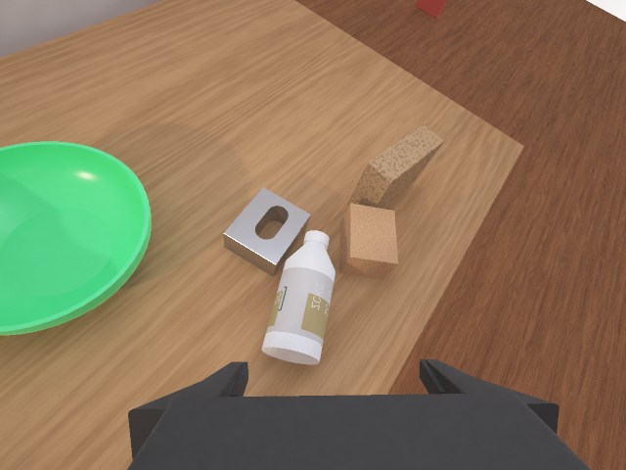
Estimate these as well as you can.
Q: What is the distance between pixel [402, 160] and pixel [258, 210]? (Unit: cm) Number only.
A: 19
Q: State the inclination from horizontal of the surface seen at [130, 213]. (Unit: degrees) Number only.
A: 38
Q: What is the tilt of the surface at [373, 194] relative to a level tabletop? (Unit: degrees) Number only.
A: 90
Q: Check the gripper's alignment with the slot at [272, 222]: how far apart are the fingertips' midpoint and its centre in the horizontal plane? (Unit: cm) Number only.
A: 19
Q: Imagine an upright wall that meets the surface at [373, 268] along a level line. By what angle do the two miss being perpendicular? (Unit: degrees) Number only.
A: 90
